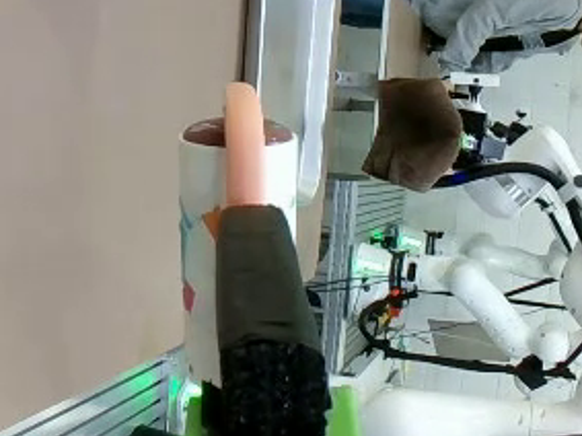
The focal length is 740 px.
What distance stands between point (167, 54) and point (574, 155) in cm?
343.8

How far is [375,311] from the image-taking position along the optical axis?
7.933ft

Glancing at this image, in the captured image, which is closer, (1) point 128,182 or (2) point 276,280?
(2) point 276,280

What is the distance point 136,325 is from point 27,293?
18.5 centimetres

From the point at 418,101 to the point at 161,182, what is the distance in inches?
16.40

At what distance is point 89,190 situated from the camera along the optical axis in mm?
597

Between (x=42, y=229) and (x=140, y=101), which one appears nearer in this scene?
(x=42, y=229)

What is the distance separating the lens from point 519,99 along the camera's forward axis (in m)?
3.83

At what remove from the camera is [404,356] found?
2.81 m

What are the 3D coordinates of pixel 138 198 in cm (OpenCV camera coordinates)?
(-14.1, -1.9, 67.6)

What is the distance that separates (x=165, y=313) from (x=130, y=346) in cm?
7.4

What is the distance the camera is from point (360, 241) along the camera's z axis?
7.806 ft

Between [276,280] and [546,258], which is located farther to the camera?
[546,258]

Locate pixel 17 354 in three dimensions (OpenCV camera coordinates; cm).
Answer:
(-20.6, 10.3, 52.8)

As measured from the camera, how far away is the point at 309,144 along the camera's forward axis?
1145 mm

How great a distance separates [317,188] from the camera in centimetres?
123.0

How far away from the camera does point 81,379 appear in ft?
2.03
